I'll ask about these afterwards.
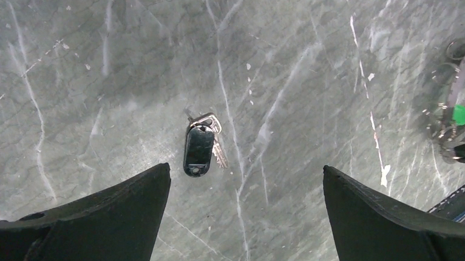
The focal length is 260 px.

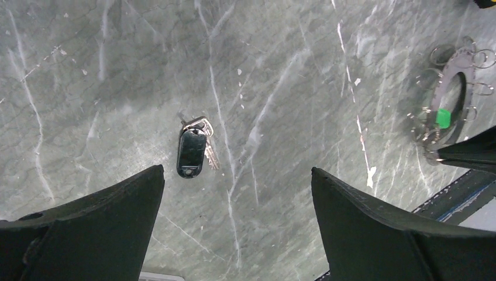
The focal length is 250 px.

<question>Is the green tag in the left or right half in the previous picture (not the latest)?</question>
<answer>right</answer>
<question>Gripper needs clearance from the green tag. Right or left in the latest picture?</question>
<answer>left</answer>
